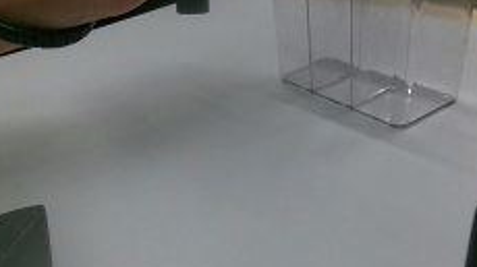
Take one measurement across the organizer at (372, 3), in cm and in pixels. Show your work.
True size ~ 13.0 cm
Edges: (276, 37), (467, 37)
Size in the image = 467 - 276 = 191 px
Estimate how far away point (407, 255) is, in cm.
20.0
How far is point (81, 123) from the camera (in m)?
0.37
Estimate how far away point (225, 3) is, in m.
0.59
